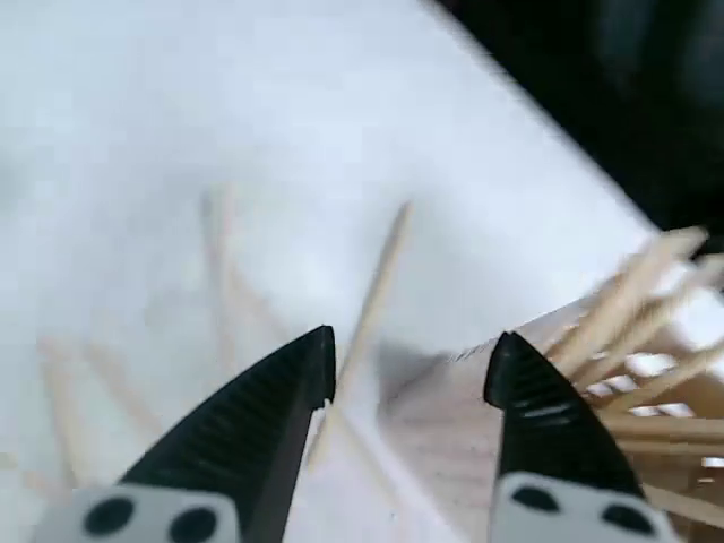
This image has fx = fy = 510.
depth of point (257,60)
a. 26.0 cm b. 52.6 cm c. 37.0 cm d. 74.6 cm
c.
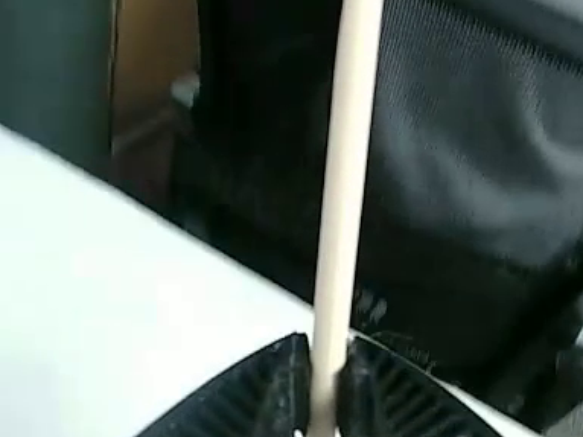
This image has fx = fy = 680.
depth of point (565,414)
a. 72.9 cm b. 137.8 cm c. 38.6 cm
a.
